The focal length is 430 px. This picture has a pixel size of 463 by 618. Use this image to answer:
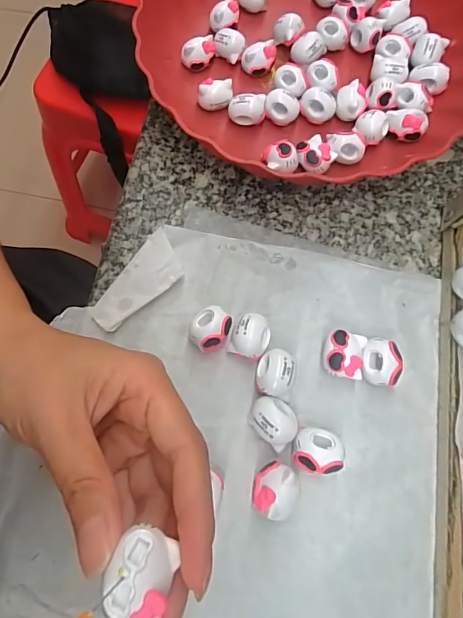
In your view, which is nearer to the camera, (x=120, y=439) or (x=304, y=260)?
(x=120, y=439)

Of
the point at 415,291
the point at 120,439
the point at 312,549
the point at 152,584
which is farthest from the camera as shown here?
the point at 415,291

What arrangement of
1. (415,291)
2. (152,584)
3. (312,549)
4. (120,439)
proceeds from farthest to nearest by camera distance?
(415,291)
(312,549)
(120,439)
(152,584)

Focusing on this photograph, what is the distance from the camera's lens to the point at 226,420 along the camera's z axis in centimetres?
26.0

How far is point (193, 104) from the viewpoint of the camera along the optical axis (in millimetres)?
305

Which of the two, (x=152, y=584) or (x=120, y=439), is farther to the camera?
(x=120, y=439)

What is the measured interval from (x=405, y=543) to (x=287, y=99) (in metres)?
0.267

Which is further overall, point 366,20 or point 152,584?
point 366,20

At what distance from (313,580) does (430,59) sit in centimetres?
33.4

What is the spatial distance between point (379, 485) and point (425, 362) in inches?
2.85

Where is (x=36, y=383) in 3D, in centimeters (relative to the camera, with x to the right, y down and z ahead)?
(-7.6, 2.6, 16.9)

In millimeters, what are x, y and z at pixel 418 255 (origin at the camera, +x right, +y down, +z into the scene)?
(121, -40, 294)

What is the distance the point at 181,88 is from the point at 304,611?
1.069ft

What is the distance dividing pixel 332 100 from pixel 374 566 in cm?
27.5

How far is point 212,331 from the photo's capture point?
252 mm

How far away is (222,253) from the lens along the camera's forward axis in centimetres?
27.7

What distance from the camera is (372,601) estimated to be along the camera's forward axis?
0.248m

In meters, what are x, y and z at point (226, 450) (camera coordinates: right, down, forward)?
(-0.004, 0.073, 0.259)

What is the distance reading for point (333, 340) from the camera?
0.257 meters

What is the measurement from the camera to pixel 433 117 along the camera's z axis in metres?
0.304

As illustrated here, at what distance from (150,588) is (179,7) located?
0.350 meters

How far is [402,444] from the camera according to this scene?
0.878 feet

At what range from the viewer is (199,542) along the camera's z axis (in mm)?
150
